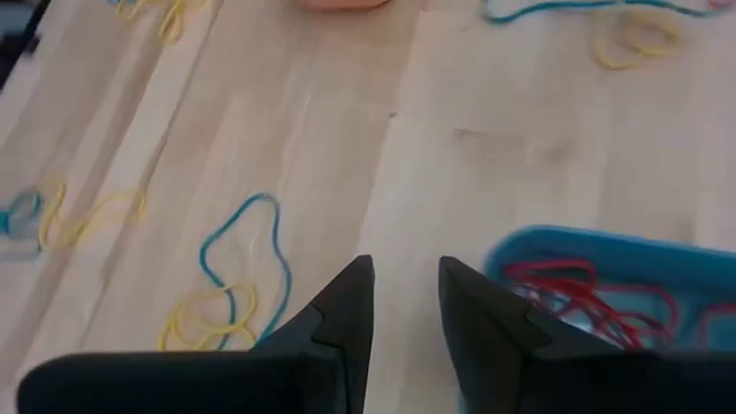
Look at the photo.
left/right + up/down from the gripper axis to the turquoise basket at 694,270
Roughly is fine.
0.13 m to the right, 0.03 m down
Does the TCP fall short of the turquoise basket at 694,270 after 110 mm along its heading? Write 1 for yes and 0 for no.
0
